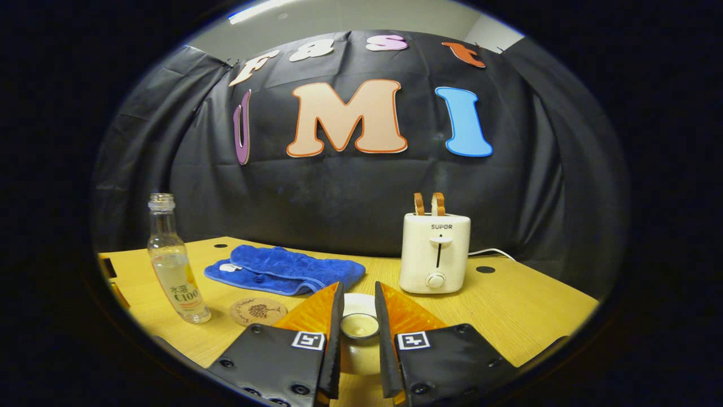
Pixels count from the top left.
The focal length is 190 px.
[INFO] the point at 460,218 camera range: 0.280 meters
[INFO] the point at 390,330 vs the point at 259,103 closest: the point at 390,330
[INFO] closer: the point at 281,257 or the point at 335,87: the point at 281,257
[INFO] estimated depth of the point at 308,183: 0.559 meters
